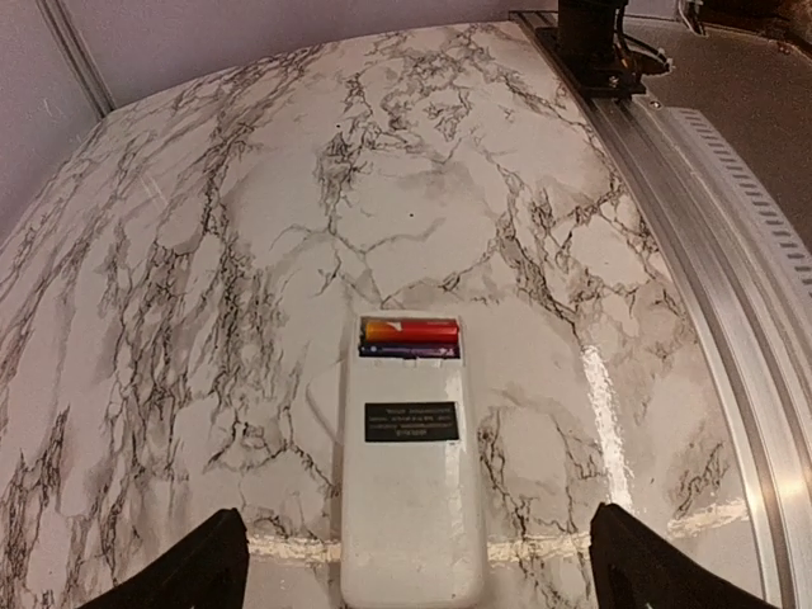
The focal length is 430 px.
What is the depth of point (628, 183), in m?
0.265
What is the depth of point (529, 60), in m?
0.405
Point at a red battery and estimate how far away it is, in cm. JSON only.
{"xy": [376, 330], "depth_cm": 19.7}
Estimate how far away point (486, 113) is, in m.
0.339
